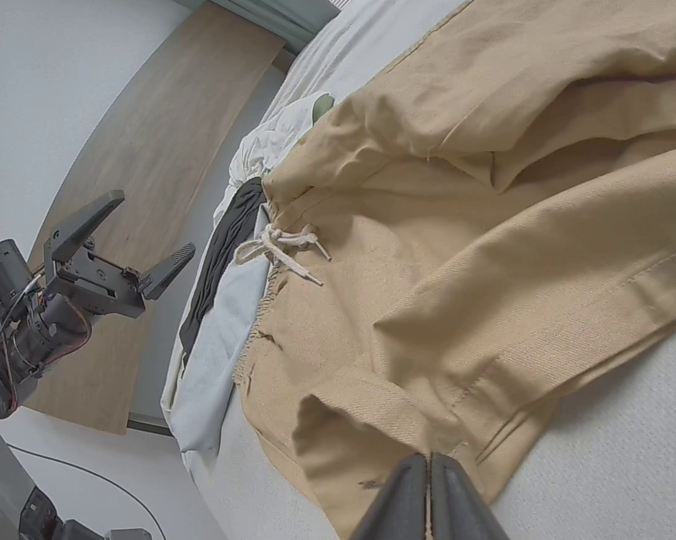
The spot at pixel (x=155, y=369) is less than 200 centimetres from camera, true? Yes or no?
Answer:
Yes
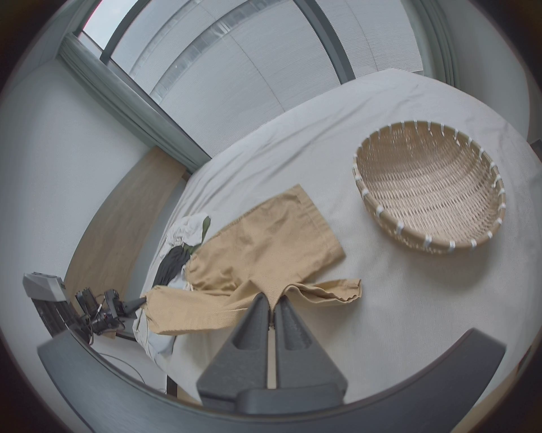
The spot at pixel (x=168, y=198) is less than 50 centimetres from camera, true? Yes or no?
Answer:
No
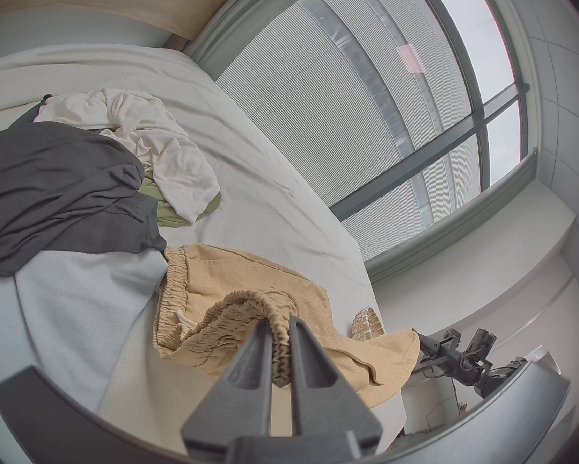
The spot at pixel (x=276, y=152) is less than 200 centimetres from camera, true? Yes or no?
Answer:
Yes
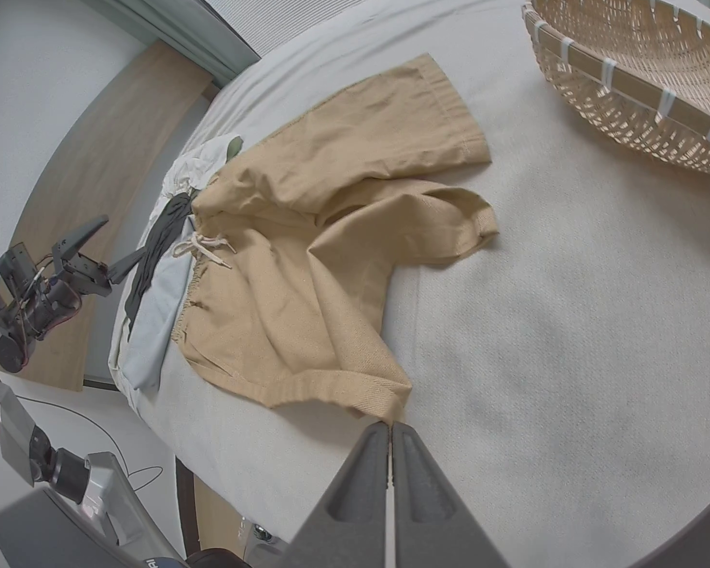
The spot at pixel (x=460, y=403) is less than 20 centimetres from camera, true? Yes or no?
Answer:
Yes
